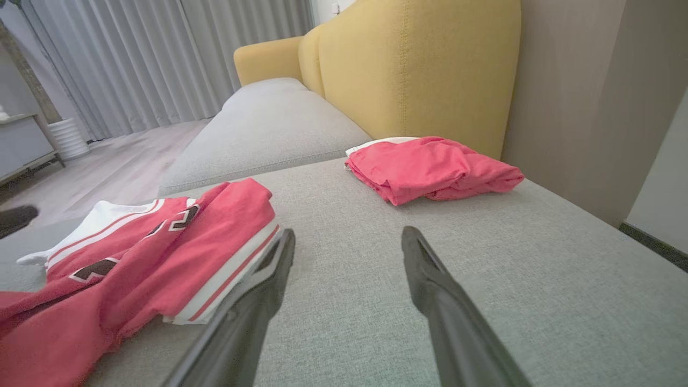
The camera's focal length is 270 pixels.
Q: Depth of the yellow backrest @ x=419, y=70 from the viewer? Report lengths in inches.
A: Looks like 21.8 inches.
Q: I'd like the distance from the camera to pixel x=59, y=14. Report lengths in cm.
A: Depth: 254.1 centimeters.
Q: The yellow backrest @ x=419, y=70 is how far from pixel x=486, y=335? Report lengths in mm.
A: Just about 608 millimeters.
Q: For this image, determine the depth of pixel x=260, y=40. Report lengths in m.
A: 3.109 meters, roughly.
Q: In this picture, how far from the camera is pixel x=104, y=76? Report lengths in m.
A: That's 2.934 meters.
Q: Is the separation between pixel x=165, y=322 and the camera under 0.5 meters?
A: yep
